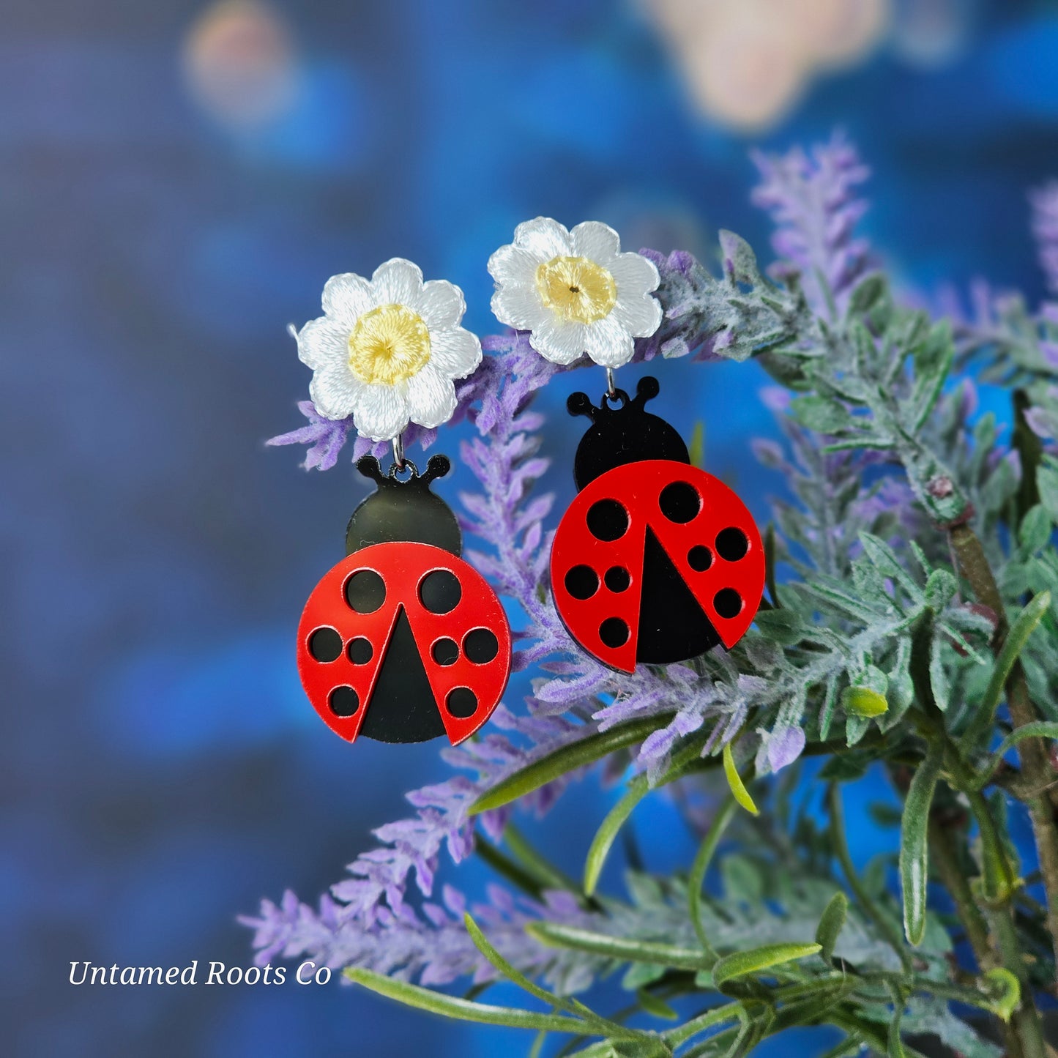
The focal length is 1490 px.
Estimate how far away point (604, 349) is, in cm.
19.4
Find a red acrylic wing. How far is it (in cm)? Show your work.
Location: (682, 537)
Opposite edges: (551, 580), (756, 529)
Size in the image = √((756 - 551)² + (580 - 529)²) = 211 px
Actual size ≈ 2.7 cm
Distance from the camera = focal length · actual size / size in the image = 1490 · 2.7 / 211 = 19.1 cm
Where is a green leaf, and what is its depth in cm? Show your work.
Location: (461, 1005)
Opposite edges: (345, 974), (582, 1033)
Size in the image = √((582 - 345)² + (1033 - 974)²) = 244 px
Actual size ≈ 3.3 cm
Distance from the camera = focal length · actual size / size in the image = 1490 · 3.3 / 244 = 20.2 cm
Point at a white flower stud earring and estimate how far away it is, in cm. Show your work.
Location: (403, 534)
Opposite edges: (386, 263), (408, 741)
Size in the image = √((408 - 386)² + (741 - 263)²) = 479 px
Actual size ≈ 6.4 cm
Distance from the camera = focal length · actual size / size in the image = 1490 · 6.4 / 479 = 19.9 cm
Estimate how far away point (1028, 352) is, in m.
0.272
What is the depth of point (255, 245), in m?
0.335
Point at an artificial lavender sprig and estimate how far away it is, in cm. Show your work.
Location: (816, 218)
Opposite edges: (803, 150), (839, 311)
Size in the image = √((839 - 803)² + (311 - 150)²) = 165 px
Actual size ≈ 2.9 cm
Distance from the camera = focal length · actual size / size in the image = 1490 · 2.9 / 165 = 26.2 cm
